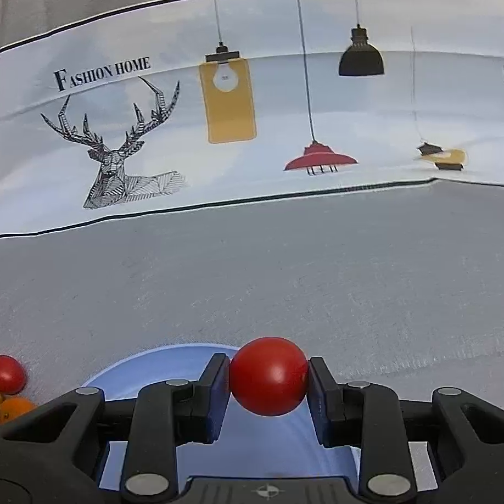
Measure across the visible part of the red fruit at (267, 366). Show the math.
Real span ≈ 2.7 cm
Endpoints: (266, 415), (269, 337)
Apparent span = √((269 - 266)² + (415 - 337)²) = 78 px
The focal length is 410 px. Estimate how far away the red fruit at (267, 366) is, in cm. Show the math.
Distance = focal length × real span / apparent span = 410 × 2.7 / 78 = 14.2 cm
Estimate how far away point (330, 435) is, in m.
0.096
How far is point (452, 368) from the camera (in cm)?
26.8
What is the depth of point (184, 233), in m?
0.394
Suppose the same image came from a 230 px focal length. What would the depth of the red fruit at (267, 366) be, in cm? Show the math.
Distance = focal length × real span / apparent span = 230 × 2.7 / 78 = 8.0 cm
